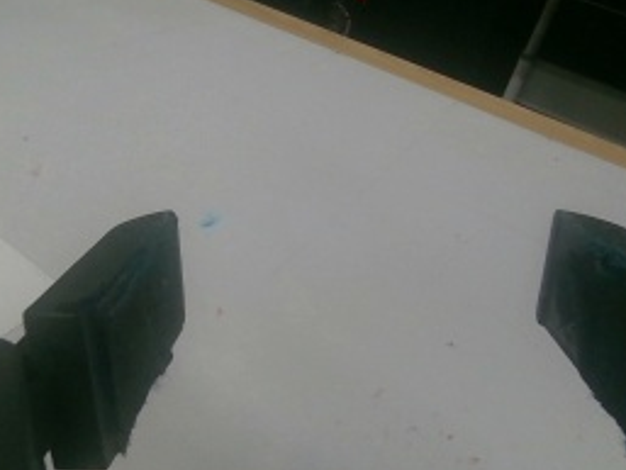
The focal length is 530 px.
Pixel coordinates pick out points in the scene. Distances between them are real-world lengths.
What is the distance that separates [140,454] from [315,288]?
0.10 meters

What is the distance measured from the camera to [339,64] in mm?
456

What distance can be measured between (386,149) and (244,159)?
9.9 cm

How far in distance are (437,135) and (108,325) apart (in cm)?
34.8

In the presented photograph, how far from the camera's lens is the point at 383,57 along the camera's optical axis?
525mm

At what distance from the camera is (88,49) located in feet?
1.28

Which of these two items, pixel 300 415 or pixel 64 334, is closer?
pixel 64 334

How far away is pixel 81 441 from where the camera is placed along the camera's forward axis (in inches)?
2.78

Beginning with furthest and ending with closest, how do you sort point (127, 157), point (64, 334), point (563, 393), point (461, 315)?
1. point (127, 157)
2. point (461, 315)
3. point (563, 393)
4. point (64, 334)

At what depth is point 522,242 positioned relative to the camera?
0.987 feet

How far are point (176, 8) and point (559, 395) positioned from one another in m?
0.45

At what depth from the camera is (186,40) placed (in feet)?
1.43

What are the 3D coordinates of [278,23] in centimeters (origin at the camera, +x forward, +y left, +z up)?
(54.5, 3.5, 22.0)

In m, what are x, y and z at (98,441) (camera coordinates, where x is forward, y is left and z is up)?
(0.071, 0.028, -0.028)

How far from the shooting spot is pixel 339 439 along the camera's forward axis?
0.19 m

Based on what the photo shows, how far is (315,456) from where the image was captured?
18.0 centimetres

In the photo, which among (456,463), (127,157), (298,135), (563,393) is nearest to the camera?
(456,463)

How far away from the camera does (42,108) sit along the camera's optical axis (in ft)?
1.04

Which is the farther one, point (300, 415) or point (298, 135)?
point (298, 135)

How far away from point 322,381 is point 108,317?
14.4 centimetres

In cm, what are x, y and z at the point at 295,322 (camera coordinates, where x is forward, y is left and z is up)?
(22.4, 0.7, -3.7)

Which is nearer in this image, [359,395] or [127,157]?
[359,395]

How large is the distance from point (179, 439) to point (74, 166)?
168 millimetres
